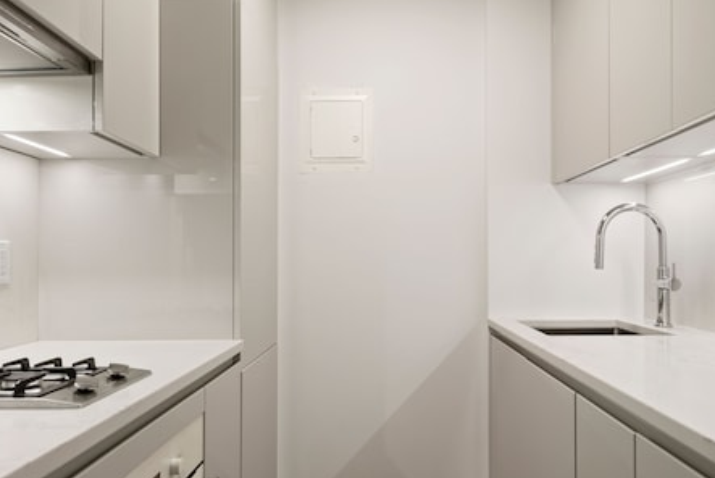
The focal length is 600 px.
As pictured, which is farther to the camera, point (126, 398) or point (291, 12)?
point (291, 12)

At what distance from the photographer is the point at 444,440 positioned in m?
2.55

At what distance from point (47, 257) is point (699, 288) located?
2065mm

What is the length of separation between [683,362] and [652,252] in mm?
1197

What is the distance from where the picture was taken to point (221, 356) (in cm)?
161

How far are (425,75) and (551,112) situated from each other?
55 centimetres

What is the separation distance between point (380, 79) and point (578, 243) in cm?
109

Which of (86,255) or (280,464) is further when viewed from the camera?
(280,464)

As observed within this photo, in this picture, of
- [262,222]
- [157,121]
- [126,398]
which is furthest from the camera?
[262,222]

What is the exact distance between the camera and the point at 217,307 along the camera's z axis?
6.01 ft

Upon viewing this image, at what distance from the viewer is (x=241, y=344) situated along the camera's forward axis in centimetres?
180

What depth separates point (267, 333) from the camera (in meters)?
2.28

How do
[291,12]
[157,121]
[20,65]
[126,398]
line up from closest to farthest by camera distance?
[126,398] → [20,65] → [157,121] → [291,12]

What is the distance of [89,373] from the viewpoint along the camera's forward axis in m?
1.20

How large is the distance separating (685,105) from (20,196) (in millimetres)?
1776

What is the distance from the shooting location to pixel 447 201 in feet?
8.51

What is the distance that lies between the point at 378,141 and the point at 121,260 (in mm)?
1198

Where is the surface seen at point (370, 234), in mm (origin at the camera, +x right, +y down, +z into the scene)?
(57, -16, 2591)

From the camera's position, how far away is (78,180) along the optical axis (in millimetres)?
1881

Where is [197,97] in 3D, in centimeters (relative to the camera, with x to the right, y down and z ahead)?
(-49, -43, 187)

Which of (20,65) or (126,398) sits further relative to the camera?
(20,65)

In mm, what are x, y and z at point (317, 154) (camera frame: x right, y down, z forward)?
(-171, -360, 2602)

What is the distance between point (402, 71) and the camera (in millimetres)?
2621
